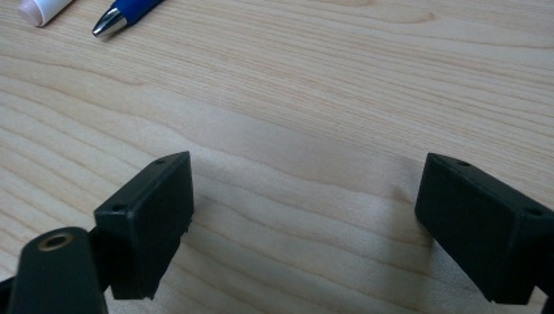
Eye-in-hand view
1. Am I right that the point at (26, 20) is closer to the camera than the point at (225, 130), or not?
nope
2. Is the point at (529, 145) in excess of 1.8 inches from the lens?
yep
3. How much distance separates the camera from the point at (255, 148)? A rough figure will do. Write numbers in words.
five inches
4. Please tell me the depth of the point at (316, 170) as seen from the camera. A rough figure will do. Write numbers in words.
four inches
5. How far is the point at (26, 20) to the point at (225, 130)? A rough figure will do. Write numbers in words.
five inches
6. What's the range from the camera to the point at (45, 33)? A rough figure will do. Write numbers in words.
six inches
